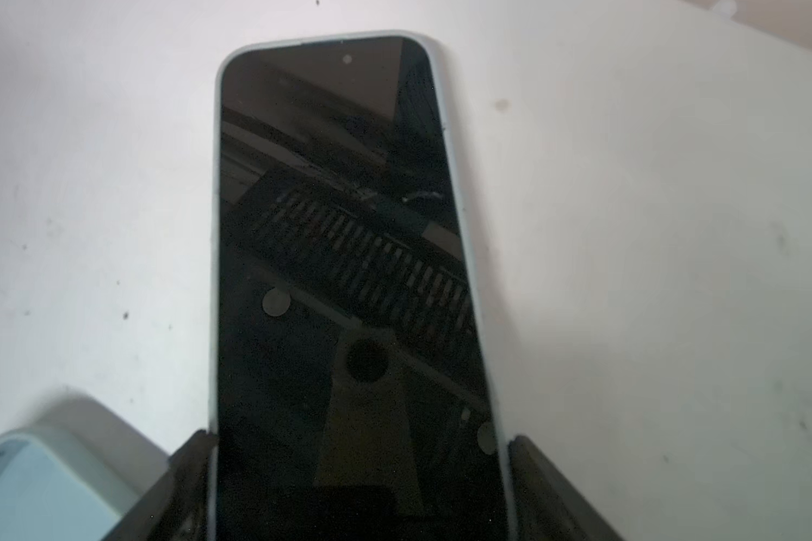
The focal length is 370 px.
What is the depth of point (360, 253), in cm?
10.8
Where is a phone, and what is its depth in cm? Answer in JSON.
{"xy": [362, 469], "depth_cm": 8.9}
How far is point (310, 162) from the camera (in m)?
0.117
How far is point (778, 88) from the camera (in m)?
0.130
